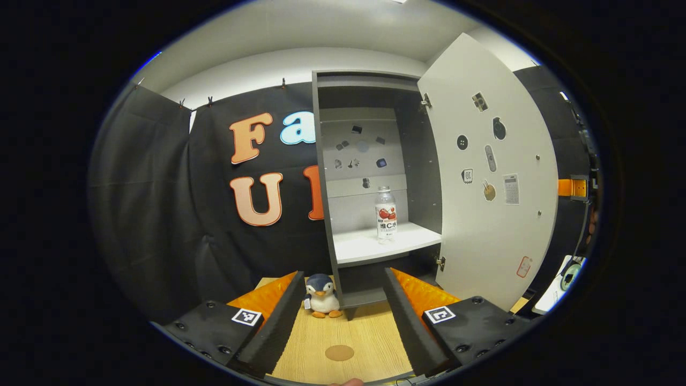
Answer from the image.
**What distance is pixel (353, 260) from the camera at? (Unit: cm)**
49.1

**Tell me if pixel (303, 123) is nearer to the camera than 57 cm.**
no

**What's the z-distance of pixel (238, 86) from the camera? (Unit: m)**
0.859

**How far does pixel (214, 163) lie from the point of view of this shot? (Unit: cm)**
84.3

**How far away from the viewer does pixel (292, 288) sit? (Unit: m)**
0.119

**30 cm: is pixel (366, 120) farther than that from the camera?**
yes

